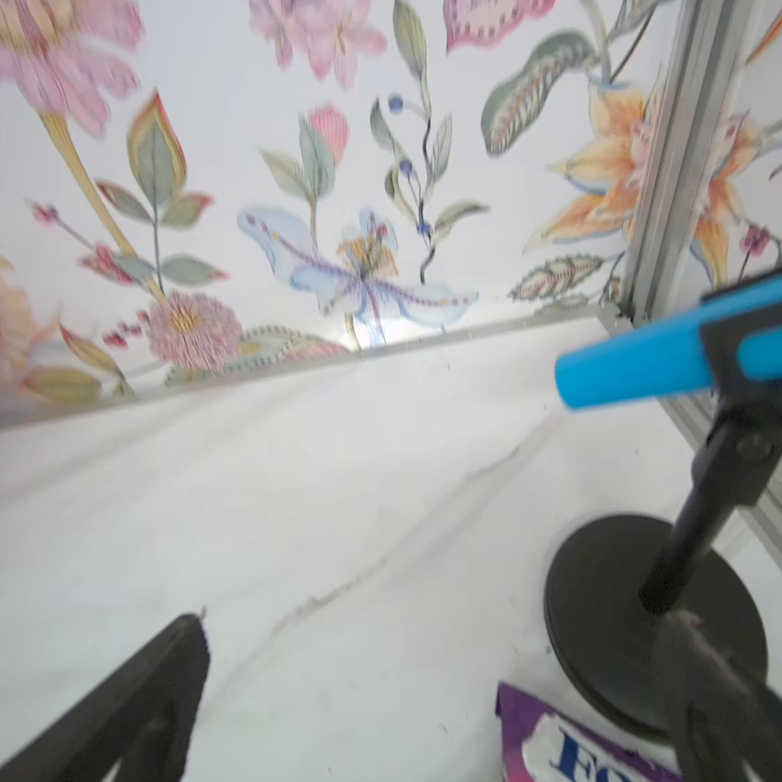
Q1. If the purple packet at (568, 759) were shoved to the left across the picture, would it head toward the middle or the edge?
A1. the middle

Q2. As seen from the camera, a string stretched from the gripper to the purple packet at (568, 759) would run in which direction, right or left?
A2. right

